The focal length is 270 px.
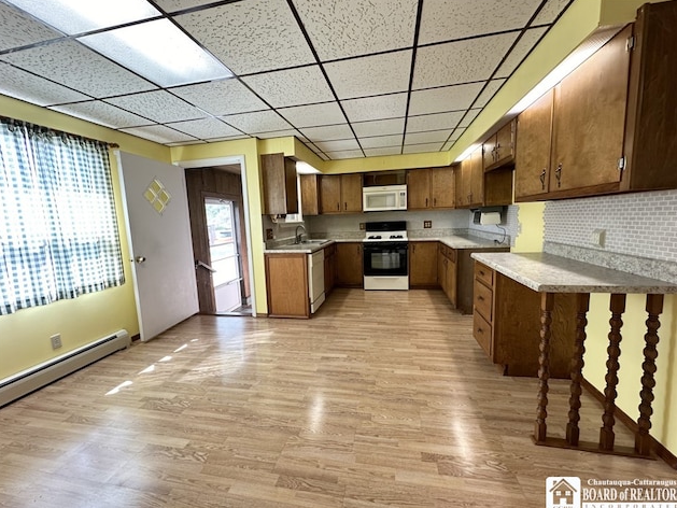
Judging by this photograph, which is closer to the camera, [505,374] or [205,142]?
[505,374]

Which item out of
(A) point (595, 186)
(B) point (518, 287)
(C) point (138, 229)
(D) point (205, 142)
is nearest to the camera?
(A) point (595, 186)

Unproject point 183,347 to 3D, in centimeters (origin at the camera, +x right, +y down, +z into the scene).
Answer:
(-165, 99, 291)

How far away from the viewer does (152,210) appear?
3147 mm

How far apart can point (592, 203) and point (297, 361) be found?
8.49 feet

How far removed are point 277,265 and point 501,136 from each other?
2904 mm

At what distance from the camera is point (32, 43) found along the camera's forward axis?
60.3 inches

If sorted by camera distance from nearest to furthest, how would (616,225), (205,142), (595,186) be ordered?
1. (595,186)
2. (616,225)
3. (205,142)

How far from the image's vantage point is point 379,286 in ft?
15.9

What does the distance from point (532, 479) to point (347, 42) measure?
8.24 feet

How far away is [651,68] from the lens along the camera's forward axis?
114 cm

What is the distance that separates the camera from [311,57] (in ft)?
5.77

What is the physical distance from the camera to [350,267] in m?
5.03

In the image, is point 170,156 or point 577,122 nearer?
point 577,122

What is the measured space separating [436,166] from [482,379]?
11.5 ft

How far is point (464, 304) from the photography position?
3.56 meters

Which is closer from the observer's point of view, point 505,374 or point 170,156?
point 505,374

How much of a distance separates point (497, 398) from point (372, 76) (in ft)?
8.13

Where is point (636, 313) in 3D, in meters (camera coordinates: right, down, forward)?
(1.67, 0.34, 1.53)

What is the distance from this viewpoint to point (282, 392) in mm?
2056

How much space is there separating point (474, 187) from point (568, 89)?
2.02 meters

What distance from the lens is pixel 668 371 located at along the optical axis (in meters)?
1.36

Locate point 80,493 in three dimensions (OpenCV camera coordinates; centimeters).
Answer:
(-125, 116, 133)
